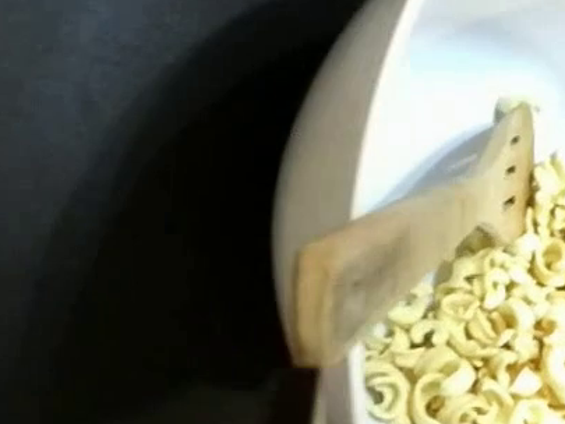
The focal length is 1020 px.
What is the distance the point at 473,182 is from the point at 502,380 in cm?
11.5

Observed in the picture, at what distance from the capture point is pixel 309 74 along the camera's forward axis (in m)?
0.42

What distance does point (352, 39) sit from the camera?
30.3 cm

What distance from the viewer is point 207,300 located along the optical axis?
0.41m

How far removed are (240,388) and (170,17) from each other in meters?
0.14

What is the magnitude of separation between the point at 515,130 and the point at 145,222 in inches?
6.04

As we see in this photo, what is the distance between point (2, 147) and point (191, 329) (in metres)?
0.10

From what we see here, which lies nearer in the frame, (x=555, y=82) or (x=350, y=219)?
(x=350, y=219)

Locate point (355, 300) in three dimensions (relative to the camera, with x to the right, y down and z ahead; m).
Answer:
(0.015, 0.019, 0.213)

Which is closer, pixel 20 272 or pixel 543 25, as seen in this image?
pixel 20 272

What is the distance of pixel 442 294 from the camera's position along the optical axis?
435mm

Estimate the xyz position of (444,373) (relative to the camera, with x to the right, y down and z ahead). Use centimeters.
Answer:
(6.7, 6.7, 41.6)

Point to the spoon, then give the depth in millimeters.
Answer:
(395, 257), 244 millimeters

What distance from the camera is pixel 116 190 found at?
0.39 metres

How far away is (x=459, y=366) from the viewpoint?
41.5 cm

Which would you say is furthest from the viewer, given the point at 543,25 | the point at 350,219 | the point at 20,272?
the point at 543,25

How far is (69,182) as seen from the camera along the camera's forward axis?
37.8 centimetres

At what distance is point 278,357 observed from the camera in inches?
16.59
